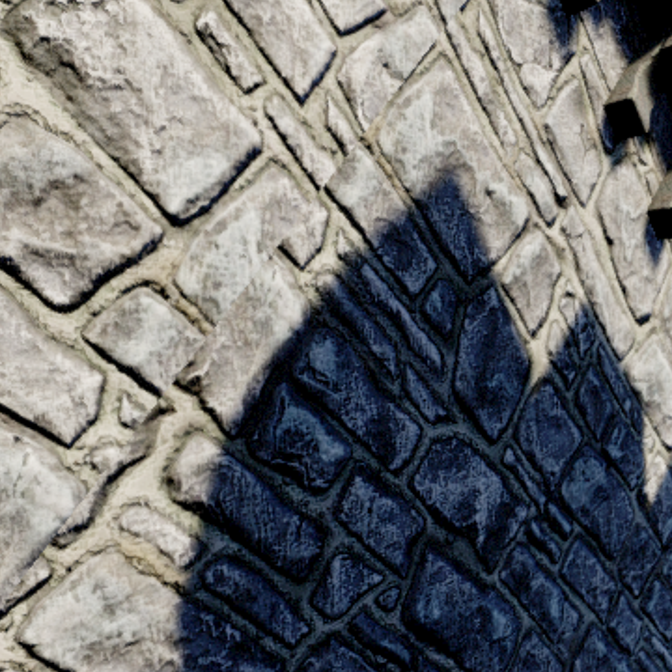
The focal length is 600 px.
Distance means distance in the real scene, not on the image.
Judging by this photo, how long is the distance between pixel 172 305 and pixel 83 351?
43 centimetres

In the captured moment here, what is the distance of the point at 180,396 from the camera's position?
8.53ft

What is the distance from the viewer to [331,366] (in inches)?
123

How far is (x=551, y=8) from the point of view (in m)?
4.24

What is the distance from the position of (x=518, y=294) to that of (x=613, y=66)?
6.45 feet

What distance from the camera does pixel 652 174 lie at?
17.0ft

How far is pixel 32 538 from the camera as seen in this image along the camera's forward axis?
2.18 metres

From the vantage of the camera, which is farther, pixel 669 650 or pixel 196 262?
pixel 669 650

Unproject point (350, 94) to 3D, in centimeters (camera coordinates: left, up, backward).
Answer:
(-6, 118, -314)

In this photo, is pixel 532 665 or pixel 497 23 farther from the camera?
pixel 532 665

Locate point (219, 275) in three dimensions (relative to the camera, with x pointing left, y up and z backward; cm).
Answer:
(53, 26, -269)

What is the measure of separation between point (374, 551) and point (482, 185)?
231cm

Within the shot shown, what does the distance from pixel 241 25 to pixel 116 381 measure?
1.64 m

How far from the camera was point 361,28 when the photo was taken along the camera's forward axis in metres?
3.18

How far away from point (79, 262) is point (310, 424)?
1361 mm

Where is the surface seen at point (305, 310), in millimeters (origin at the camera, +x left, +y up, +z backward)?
(162, 111, -3024)

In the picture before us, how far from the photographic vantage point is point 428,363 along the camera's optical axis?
359cm

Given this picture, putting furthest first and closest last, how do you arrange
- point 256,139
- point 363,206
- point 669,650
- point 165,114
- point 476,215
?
point 669,650, point 476,215, point 363,206, point 256,139, point 165,114

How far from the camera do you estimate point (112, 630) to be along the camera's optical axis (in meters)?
2.40

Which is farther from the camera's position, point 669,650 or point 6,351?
point 669,650

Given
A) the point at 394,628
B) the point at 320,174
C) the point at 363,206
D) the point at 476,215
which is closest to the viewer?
the point at 320,174

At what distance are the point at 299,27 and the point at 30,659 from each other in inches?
118

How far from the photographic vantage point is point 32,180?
7.24 feet
